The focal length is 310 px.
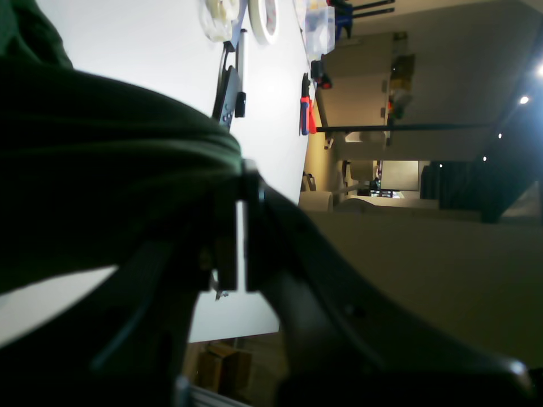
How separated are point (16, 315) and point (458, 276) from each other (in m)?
2.440

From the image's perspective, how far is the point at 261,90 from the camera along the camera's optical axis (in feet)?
2.109

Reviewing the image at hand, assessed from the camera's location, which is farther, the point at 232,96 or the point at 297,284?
the point at 232,96

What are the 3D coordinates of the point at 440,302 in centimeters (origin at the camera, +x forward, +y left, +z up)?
(208.6, -105.8, -62.6)

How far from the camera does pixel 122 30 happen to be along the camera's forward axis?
287 mm

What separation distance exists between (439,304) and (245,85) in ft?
6.769

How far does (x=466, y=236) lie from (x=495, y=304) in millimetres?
476

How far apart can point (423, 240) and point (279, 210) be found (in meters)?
2.489

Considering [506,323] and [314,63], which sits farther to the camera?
[506,323]

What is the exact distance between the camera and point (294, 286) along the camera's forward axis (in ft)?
0.244

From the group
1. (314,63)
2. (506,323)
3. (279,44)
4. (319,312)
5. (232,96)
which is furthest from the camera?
(506,323)

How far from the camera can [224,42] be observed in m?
0.481

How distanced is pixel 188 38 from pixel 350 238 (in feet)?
6.996

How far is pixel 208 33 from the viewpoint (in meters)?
0.438

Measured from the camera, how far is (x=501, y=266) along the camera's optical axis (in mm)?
2178

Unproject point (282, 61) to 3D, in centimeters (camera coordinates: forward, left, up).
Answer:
(77.2, -2.4, 34.9)

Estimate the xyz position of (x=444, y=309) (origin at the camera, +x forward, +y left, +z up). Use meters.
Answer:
(2.059, -1.068, -0.664)

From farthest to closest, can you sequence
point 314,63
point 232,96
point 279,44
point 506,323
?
point 506,323
point 314,63
point 279,44
point 232,96

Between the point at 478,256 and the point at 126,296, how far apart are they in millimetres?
2599

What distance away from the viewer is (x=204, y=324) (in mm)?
492

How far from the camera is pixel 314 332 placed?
0.065m

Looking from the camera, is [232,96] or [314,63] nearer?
[232,96]

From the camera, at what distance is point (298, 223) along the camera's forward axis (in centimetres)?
8.5
